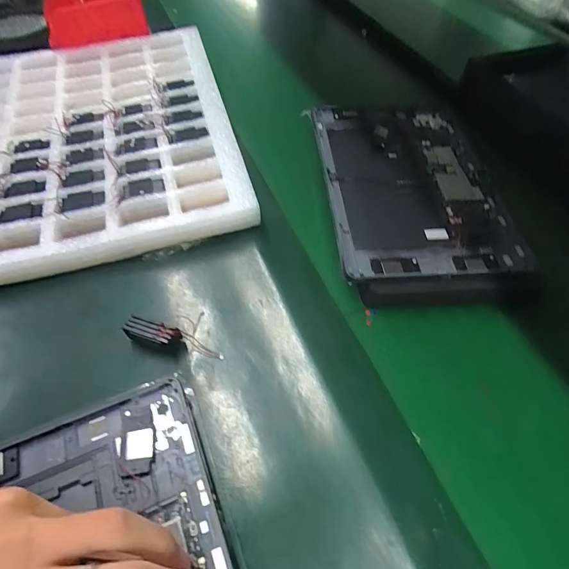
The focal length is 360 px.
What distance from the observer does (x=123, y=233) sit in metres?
0.305

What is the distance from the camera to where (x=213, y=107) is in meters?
0.394

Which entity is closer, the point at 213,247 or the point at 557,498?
the point at 557,498

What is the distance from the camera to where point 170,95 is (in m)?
0.416

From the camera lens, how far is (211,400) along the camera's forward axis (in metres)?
0.250

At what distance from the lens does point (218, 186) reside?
32.7 centimetres

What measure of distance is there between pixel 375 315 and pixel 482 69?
45.6 cm

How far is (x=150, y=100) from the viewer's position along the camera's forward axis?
414 millimetres

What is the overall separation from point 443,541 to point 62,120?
1.676 feet

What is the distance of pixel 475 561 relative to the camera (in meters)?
0.203

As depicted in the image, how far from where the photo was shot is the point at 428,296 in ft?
0.966

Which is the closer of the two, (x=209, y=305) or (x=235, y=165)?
(x=209, y=305)

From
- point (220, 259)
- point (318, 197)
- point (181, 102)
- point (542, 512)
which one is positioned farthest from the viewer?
point (181, 102)

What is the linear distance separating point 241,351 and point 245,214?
0.117 m

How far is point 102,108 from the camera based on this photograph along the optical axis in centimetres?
41.0

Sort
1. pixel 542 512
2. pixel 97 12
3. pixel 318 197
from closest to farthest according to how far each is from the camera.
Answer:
pixel 542 512, pixel 318 197, pixel 97 12

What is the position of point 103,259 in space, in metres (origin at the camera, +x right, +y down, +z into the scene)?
(-0.156, -0.021, 0.313)

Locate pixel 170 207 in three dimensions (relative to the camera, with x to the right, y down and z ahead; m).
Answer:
(-0.099, -0.066, 0.315)

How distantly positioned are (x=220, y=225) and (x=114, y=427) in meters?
0.174

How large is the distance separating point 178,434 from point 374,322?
16.5 cm

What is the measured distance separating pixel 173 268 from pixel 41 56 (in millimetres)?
386

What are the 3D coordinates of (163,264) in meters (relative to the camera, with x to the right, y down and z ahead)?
(-0.107, -0.017, 0.322)
